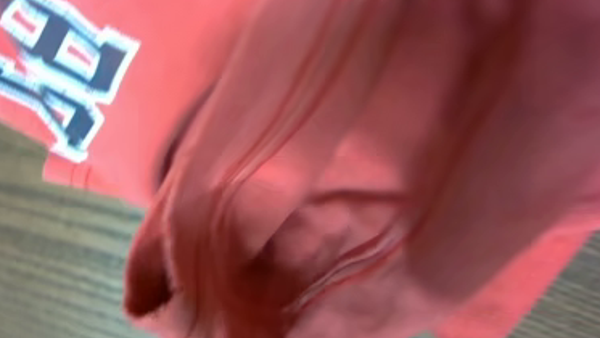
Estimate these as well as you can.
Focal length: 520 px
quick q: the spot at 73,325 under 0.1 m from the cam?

No

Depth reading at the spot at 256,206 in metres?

0.151

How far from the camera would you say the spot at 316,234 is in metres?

0.158

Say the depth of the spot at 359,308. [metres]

0.158

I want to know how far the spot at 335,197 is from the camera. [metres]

0.154

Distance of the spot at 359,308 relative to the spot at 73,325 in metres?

0.145

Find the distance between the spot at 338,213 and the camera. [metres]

0.156

